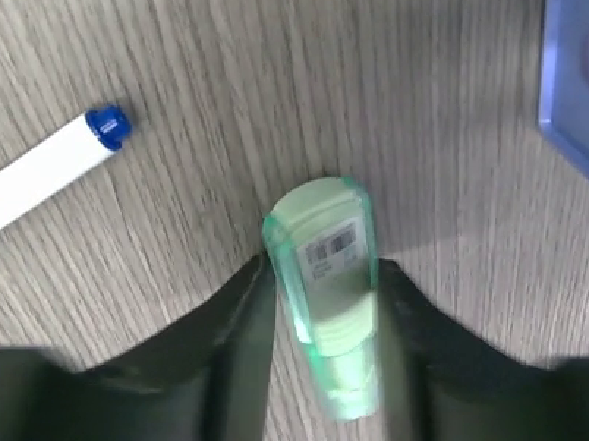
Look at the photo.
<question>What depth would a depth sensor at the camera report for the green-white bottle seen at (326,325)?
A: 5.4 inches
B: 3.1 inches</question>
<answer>A</answer>
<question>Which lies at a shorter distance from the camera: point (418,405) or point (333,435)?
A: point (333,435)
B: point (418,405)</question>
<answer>B</answer>
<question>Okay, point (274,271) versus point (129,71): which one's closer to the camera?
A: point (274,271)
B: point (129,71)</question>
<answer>B</answer>
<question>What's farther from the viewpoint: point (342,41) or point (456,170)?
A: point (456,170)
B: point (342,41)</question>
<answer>A</answer>
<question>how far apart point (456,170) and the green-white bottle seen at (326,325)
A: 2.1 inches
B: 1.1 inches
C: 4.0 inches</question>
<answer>A</answer>
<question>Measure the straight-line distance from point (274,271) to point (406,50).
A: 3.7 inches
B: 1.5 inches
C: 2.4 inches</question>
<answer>C</answer>
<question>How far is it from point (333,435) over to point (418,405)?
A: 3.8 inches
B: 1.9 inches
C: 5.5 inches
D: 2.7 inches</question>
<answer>C</answer>
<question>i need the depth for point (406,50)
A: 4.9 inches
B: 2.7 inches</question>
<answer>A</answer>
